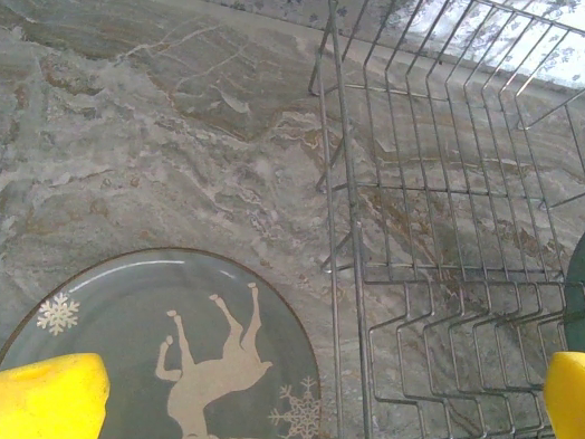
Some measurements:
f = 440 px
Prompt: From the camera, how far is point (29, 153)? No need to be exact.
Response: 0.35 meters

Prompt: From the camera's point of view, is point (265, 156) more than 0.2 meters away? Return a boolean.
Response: True

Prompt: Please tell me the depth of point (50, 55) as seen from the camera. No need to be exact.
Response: 0.38 meters

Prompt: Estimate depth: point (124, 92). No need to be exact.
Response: 0.39 meters

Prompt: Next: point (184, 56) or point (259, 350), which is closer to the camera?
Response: Point (259, 350)

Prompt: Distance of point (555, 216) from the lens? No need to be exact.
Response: 0.49 meters

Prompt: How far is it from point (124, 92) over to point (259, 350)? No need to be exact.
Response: 0.25 meters

